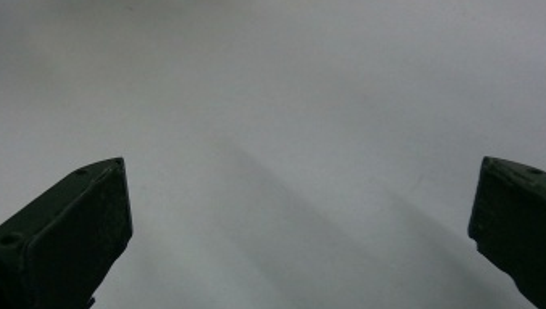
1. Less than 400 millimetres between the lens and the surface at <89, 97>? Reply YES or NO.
YES.
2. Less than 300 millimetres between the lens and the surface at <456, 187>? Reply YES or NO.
YES.
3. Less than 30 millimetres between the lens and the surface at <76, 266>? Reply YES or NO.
NO.
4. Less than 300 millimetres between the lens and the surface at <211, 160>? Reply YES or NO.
YES.
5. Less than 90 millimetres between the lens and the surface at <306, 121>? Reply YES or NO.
NO.
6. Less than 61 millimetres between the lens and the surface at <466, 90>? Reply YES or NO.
NO.
